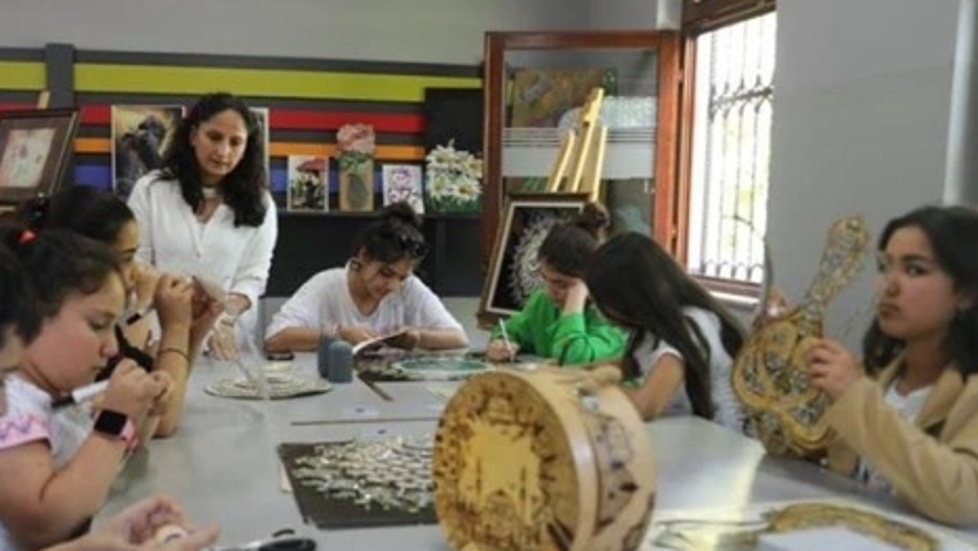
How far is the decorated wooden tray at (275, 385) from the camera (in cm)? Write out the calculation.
Endpoints: (204, 388), (328, 384)
Real size ~ 31.0 cm
Size in the image = sqrt((328 - 204)**2 + (388 - 384)**2) = 124 px
Focal length ~ 1010 px
Depth = focal length * real size / size in the image = 1010 * 31.0 / 124 = 252.5 cm
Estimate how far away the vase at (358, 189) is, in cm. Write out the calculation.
Endpoints: (356, 162), (356, 212)
Real size ~ 25.9 cm
Size in the image = 212 - 162 = 50 px
Depth = focal length * real size / size in the image = 1010 * 25.9 / 50 = 523.2 cm
